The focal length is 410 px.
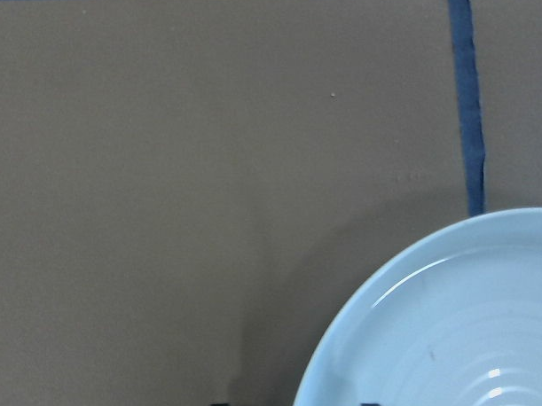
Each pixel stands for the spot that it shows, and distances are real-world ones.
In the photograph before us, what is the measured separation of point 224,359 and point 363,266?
6.5cm

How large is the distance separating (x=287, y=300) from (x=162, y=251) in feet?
0.171

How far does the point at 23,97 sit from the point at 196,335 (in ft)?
0.371

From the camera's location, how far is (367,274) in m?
0.164

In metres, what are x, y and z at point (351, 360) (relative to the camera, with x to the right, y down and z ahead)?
(0.030, 0.059, 0.155)

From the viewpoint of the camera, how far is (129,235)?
0.518 ft

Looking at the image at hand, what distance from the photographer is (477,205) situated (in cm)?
16.8

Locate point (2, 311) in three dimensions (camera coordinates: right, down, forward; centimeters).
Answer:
(-10.1, 4.1, 15.3)

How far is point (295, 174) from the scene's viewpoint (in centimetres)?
16.4

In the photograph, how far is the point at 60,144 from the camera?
15.8 cm

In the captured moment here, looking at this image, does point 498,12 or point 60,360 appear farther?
point 498,12

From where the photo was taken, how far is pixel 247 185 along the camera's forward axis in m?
0.162

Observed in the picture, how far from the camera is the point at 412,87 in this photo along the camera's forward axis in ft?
0.557

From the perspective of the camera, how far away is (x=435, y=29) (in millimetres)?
172

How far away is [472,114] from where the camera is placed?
0.561 ft

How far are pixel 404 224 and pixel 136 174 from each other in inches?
4.25

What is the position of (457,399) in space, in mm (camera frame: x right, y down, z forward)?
(72, 76, 159)

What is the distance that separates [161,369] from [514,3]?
208 millimetres

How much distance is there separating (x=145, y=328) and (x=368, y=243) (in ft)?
0.303
